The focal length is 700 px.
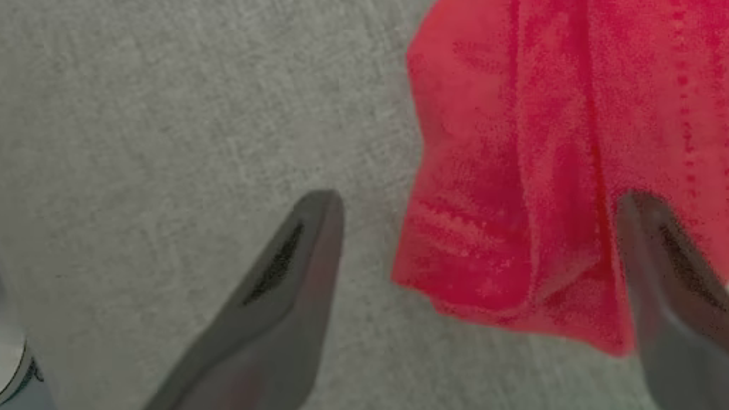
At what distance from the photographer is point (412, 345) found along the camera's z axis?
0.127m

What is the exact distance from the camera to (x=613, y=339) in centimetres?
11.4

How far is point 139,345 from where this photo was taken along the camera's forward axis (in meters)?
0.147

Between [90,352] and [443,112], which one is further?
[90,352]

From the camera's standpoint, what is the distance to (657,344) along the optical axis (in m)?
0.082

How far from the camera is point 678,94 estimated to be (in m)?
0.101

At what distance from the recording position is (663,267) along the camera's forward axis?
3.35 inches

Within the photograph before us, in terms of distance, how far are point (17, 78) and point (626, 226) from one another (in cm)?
12.0

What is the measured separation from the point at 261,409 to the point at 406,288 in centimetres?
4.8

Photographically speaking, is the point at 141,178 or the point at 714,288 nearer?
the point at 714,288

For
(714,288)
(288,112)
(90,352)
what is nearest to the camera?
(714,288)

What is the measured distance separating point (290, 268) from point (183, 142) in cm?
5.1

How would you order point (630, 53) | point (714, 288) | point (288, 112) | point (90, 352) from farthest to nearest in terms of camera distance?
point (90, 352) > point (288, 112) > point (630, 53) > point (714, 288)

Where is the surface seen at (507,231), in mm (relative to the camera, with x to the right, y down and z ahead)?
(24, 5, 114)

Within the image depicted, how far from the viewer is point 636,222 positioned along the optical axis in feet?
0.306

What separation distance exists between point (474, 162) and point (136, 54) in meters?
0.067

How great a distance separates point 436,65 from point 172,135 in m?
0.053

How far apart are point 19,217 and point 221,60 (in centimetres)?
5.8

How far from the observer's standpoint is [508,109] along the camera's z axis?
4.31 inches

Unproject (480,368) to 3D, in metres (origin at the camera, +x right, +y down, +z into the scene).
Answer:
(0.021, 0.029, 0.123)

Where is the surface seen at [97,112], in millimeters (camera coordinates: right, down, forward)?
(-51, -18, 141)

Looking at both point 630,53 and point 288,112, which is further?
point 288,112

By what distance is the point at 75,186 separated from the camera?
0.146m
